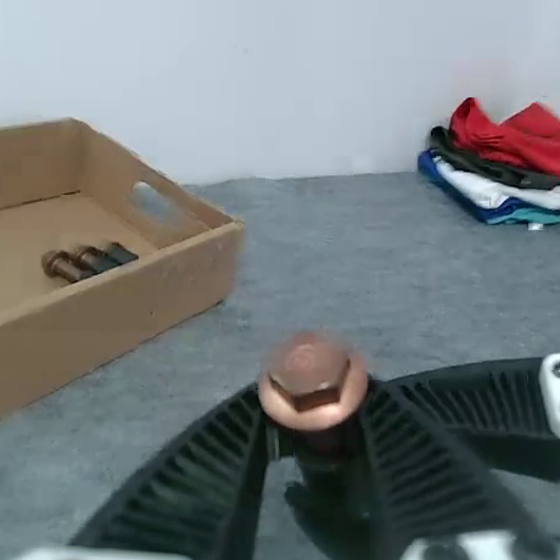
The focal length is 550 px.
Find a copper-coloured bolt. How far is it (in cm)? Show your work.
Pixel: (313, 382)
Opposite edges: (269, 355), (353, 411)
Size in pixels = √((353 − 269)² + (411 − 355)²) = 101 px
Actual size ≈ 2.1 cm
Depth = focal length × actual size / size in pixels = 550 × 2.1 / 101 = 11.4 cm
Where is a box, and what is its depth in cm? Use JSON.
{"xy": [34, 189], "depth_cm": 44.7}
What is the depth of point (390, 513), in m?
0.09
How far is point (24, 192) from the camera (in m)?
0.44
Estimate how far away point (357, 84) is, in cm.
60.1
